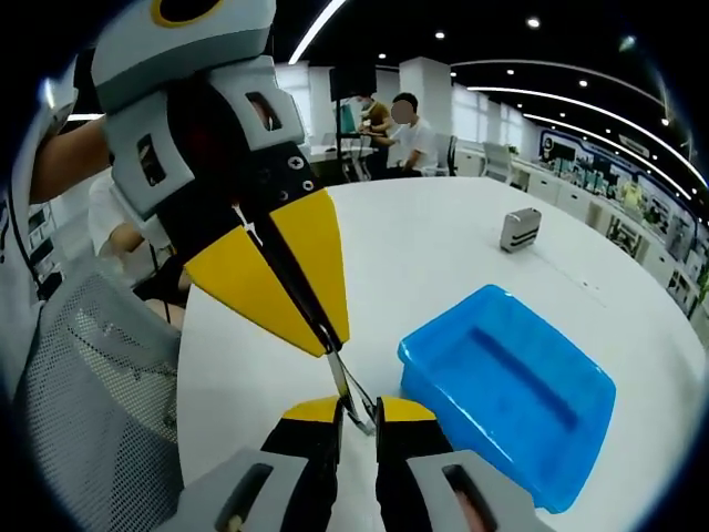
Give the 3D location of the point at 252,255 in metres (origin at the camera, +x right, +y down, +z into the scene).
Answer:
(-0.029, -0.007, 0.060)

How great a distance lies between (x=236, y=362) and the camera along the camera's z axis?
19.5cm

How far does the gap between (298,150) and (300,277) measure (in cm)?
4.4

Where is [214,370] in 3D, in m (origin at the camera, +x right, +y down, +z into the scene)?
(-0.139, 0.086, 0.185)

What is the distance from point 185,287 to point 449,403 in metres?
0.82

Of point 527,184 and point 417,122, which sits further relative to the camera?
point 527,184

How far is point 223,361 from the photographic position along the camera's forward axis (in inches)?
7.66

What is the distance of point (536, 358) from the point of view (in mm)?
157

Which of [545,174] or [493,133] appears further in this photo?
[493,133]

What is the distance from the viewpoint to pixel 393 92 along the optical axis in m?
3.25

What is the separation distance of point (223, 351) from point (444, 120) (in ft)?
13.17

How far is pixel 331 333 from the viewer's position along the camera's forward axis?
7.4 centimetres

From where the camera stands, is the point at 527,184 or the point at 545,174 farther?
the point at 527,184

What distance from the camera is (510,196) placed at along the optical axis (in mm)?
659

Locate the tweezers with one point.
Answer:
(346, 382)

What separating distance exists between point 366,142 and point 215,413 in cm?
240.2

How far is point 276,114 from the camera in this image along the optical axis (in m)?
0.07

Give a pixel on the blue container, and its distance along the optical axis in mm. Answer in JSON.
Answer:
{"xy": [510, 382], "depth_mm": 162}

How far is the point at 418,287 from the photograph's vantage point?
0.915ft
